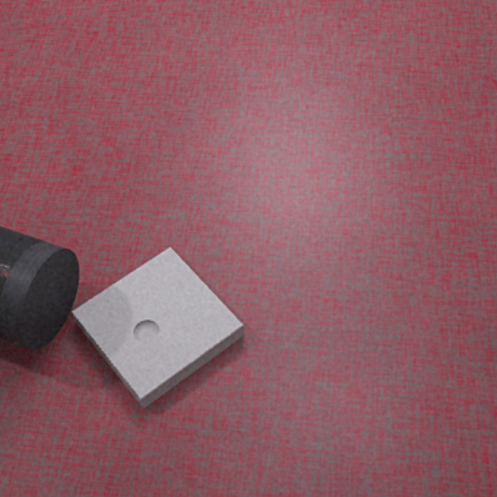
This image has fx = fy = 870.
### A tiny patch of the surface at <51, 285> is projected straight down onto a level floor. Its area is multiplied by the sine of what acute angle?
0°

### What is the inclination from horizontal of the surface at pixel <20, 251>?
15°

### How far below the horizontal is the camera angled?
54°

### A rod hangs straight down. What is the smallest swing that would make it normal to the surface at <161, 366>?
0°

